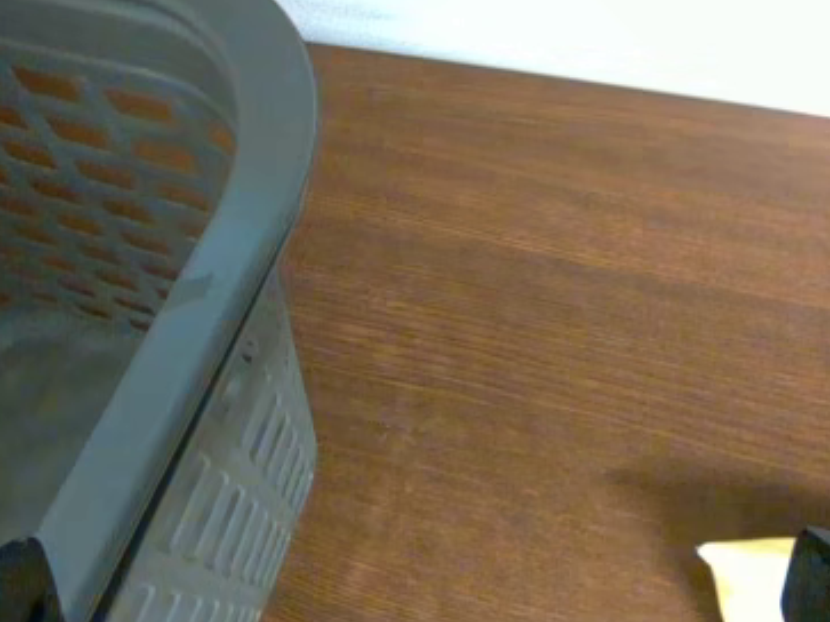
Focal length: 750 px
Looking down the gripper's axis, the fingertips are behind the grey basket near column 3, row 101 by 205 mm.
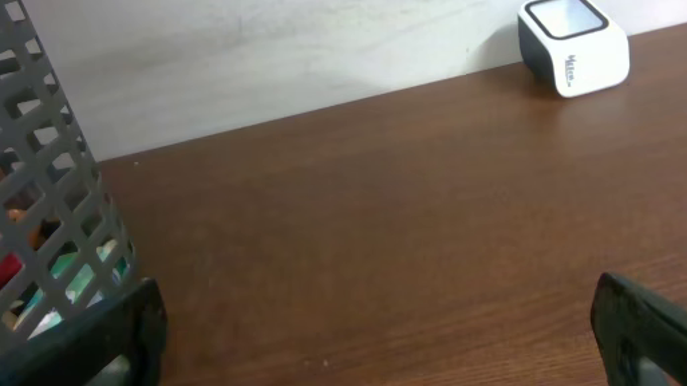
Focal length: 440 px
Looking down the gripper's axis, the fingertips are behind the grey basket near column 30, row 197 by 153 mm.
